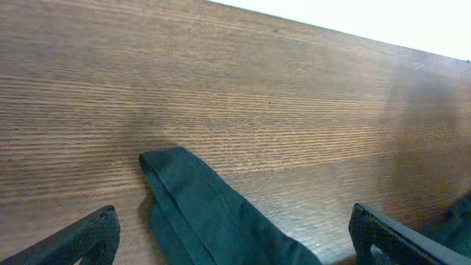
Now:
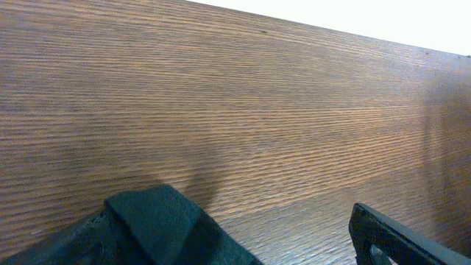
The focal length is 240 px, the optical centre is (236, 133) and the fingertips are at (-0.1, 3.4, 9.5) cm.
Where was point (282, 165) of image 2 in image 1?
[280, 140]
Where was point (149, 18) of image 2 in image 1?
[186, 16]
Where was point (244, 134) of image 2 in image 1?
[253, 113]
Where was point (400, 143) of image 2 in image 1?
[383, 133]
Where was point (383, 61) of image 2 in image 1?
[380, 61]
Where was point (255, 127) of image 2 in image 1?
[261, 109]
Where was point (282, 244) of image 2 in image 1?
[273, 196]
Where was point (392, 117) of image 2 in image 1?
[379, 111]
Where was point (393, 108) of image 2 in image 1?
[381, 104]
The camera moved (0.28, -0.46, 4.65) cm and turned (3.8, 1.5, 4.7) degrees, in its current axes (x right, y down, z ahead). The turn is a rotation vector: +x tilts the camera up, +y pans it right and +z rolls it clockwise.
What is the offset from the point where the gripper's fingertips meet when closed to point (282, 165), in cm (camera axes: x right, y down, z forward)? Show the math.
In image 1: (280, 140)
Lens distortion: small, but there's too little parallax to triangulate reliably
Estimated depth ≈ 15.5 cm
Right of the camera = (x - centre x) × depth / focal length = (282 - 236) × 15.5 / 240 = 3.0 cm
Down from the camera = (y - centre y) × depth / focal length = (165 - 133) × 15.5 / 240 = 2.1 cm
Offset = (right, down, depth) - fingertips = (3.0, 2.1, 15.5) - (-0.1, 3.4, 9.5) = (3.1, -1.3, 6.0) cm
Would the fingertips close on that exact spot? no
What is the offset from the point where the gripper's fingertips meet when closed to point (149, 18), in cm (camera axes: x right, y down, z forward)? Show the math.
In image 1: (186, 16)
Lens distortion: small
Corrected for the turn = (186, 16) rotated by (-3.8, -1.5, -4.7) degrees = (172, 39)
Parallax in x = 172 - 149 = 23 px
Pixels from centre = 172 - 236 = -64 px
Depth = (focal length × move right - pixels from centre × move ahead) / parallax = (240 × 0.28 - (-64) × 4.65) / 23 = (67.2 - (-297.6)) / 23 = 364.8 / 23 = 15.9 cm
Right of the camera = (x - centre x) × depth / focal length = (149 - 236) × 15.9 / 240 = -5.8 cm
Down from the camera = (y - centre y) × depth / focal length = (18 - 133) × 15.9 / 240 = -7.6 cm
Offset = (right, down, depth) - fingertips = (-5.8, -7.6, 15.9) - (-0.1, 3.4, 9.5) = (-5.7, -11.0, 6.4) cm
Would the fingertips close on that exact spot? no
